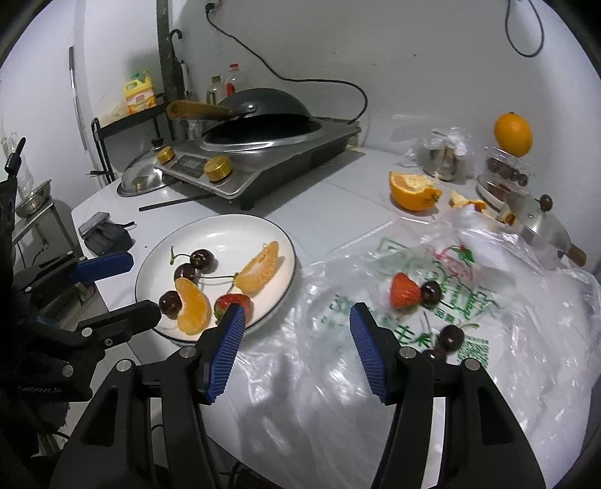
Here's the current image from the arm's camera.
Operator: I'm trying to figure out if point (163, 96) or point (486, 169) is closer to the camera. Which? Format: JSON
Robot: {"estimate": "point (486, 169)"}
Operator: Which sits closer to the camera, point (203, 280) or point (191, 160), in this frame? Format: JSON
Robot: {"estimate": "point (203, 280)"}
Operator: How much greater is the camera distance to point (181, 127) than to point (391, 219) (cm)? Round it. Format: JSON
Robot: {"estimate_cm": 58}
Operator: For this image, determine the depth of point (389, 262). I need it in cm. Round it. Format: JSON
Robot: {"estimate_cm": 23}
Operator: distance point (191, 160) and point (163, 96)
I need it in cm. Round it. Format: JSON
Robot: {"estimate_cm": 79}
